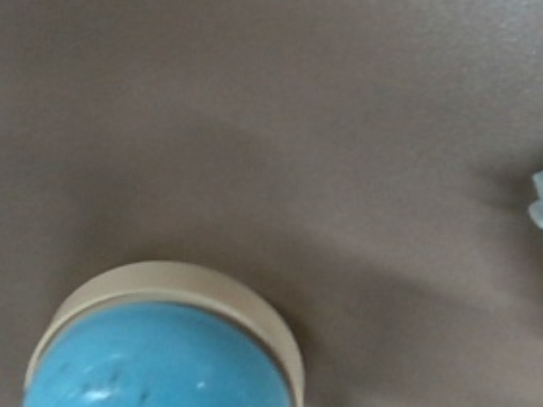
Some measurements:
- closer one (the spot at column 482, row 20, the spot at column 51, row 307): The spot at column 482, row 20
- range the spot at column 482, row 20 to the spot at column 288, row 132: 4 cm
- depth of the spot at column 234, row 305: 16 cm
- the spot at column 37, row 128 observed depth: 16 cm
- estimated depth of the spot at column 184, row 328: 15 cm
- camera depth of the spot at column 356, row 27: 15 cm
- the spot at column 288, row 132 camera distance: 16 cm
